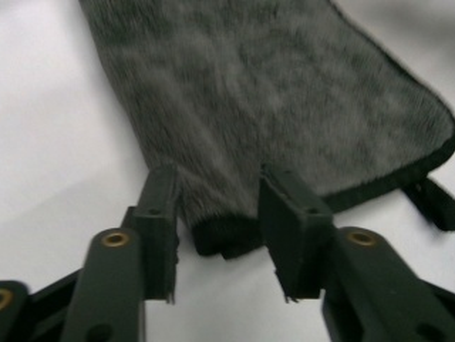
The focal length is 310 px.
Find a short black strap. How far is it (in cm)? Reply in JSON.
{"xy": [434, 204], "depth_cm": 15.1}
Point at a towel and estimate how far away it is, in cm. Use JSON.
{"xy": [269, 93], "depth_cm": 16.2}
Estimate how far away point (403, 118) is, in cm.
16.7
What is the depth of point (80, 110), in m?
0.146
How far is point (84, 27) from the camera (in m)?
0.169
